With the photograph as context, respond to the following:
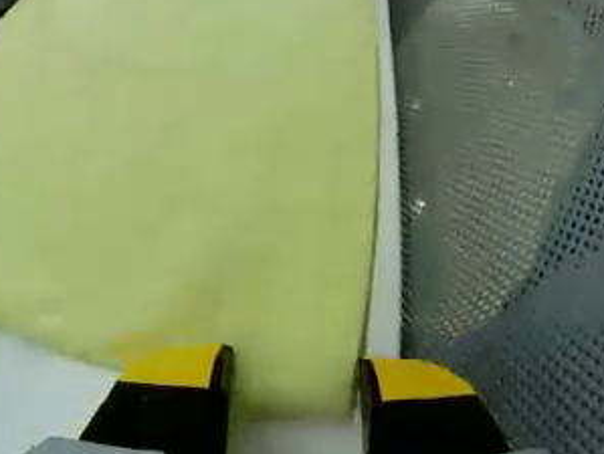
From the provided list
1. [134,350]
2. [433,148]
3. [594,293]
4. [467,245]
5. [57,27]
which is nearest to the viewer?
[594,293]

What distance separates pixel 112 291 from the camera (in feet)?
0.44

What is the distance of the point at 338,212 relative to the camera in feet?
0.51

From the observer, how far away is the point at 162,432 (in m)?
0.07

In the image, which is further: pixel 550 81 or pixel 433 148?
pixel 433 148

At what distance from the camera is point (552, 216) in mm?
122

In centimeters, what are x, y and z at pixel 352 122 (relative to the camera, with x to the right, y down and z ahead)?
(2.2, -4.5, 17.9)

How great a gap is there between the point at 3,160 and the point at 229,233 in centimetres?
11.2

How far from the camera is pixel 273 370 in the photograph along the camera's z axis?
12.6cm

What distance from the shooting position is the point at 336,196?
15.9cm

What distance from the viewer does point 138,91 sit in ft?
0.59

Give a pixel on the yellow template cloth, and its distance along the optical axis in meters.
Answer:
(182, 116), 0.175 meters

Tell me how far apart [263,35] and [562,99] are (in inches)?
5.85

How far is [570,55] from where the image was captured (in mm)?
129

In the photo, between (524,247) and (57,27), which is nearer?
(524,247)

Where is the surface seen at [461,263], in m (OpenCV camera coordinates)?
(0.056, 0.014, 0.144)

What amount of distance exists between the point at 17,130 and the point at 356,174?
156 millimetres

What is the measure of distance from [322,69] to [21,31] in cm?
19.0
